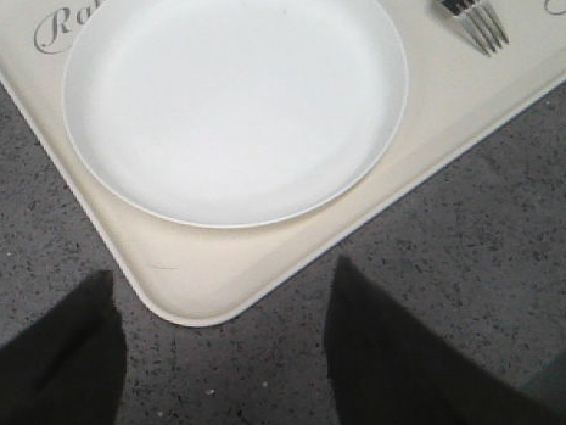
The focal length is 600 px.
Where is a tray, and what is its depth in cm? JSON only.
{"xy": [197, 277], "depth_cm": 28.7}
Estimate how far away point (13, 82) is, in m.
0.35
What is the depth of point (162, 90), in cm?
34.1
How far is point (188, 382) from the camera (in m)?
0.26
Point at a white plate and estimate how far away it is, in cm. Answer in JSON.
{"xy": [235, 82], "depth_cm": 33.9}
